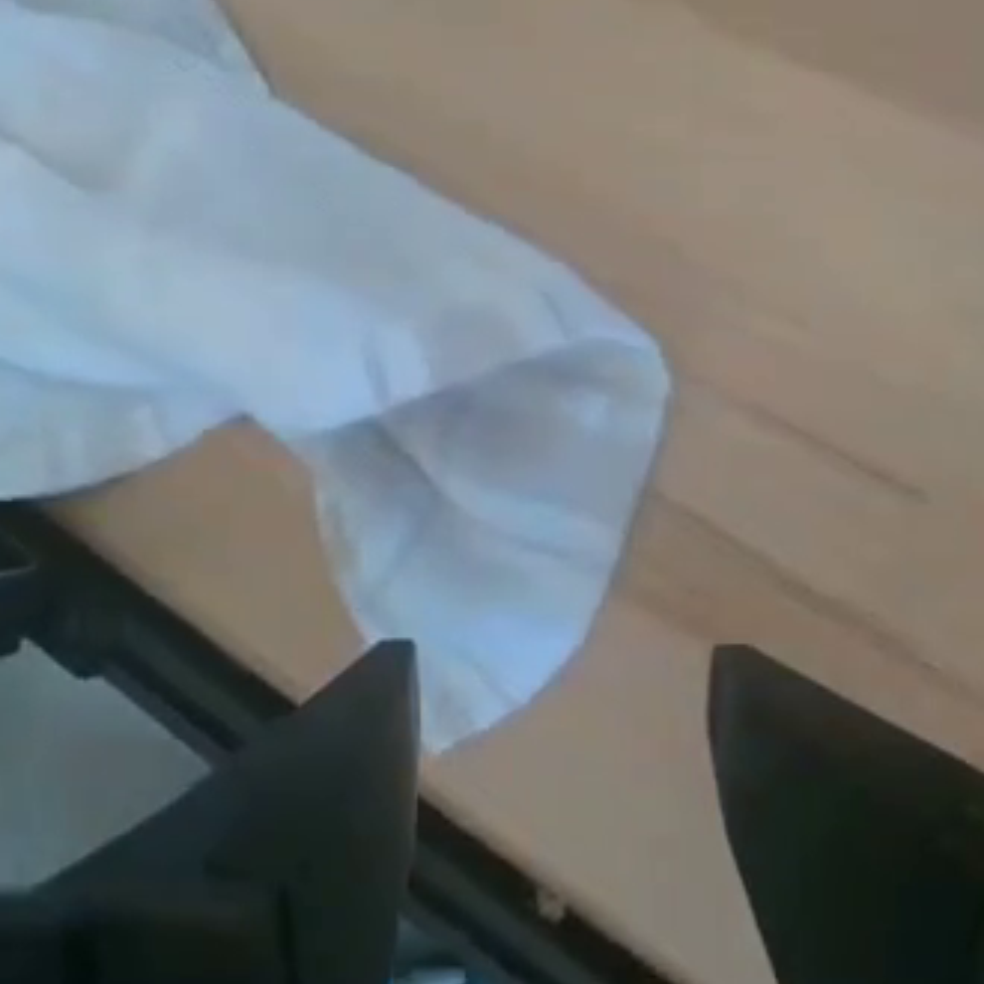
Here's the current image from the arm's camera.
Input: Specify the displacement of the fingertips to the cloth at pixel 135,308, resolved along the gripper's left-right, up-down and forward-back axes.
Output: That's 87 millimeters to the left, 24 millimeters up and 114 millimeters forward.
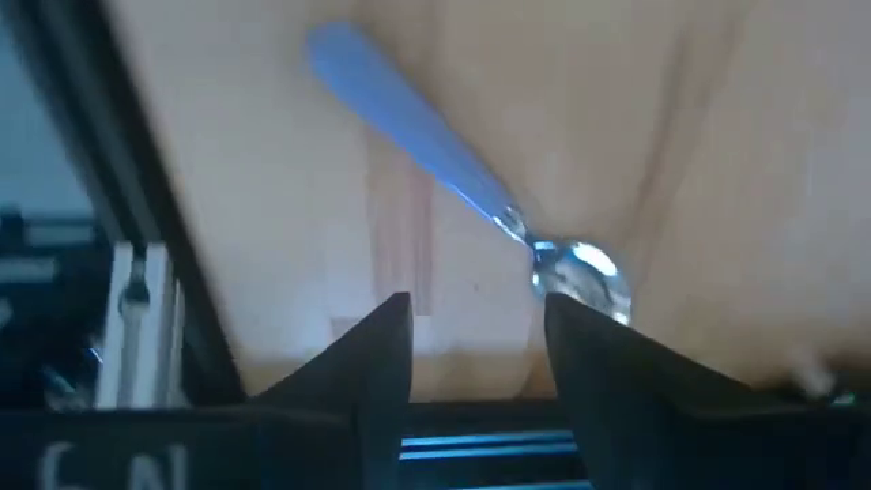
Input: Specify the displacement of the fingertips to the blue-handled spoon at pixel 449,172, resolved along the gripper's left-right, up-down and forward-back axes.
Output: That's 6 millimeters to the left, 25 millimeters up and 60 millimeters forward.
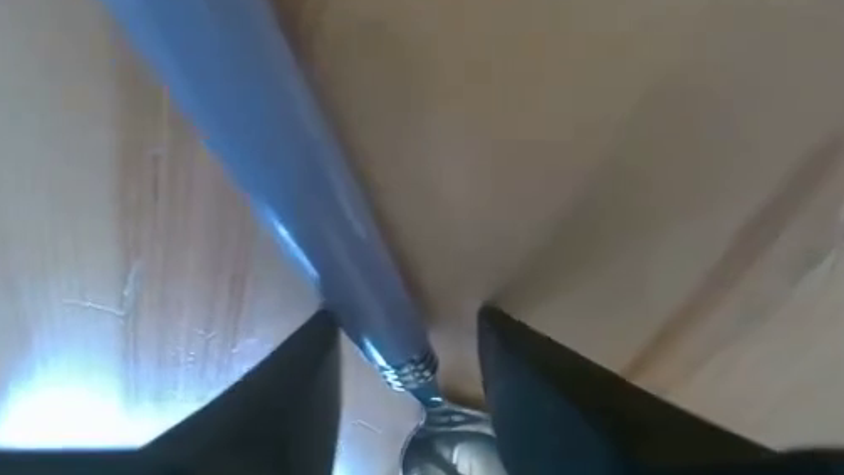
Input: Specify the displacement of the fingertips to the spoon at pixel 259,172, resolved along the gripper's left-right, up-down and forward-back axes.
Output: That's 24 millimeters to the left, 40 millimeters up and 22 millimeters back.
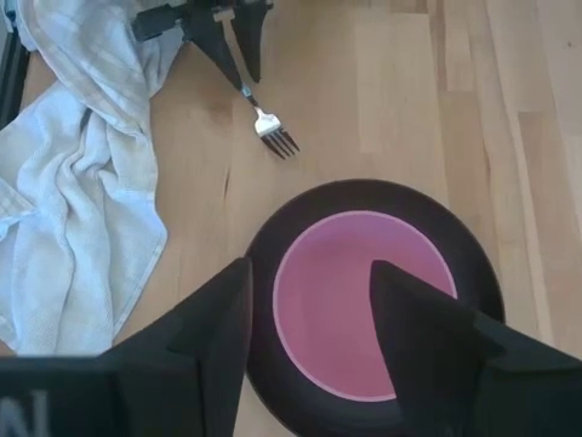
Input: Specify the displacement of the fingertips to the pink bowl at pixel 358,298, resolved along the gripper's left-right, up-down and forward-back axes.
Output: That's 65 millimeters to the right, 149 millimeters down and 232 millimeters forward.
